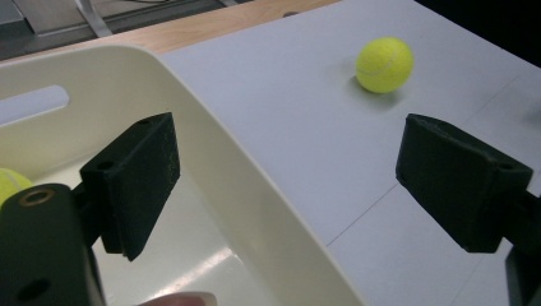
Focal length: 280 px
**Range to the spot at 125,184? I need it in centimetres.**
7.0 cm

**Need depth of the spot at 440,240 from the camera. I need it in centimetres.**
24.6 cm

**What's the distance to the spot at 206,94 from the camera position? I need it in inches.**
12.4 in

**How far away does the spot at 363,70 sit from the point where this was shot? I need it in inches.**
13.1 in

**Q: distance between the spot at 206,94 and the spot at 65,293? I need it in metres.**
0.289 m

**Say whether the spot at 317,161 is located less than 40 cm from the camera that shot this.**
yes

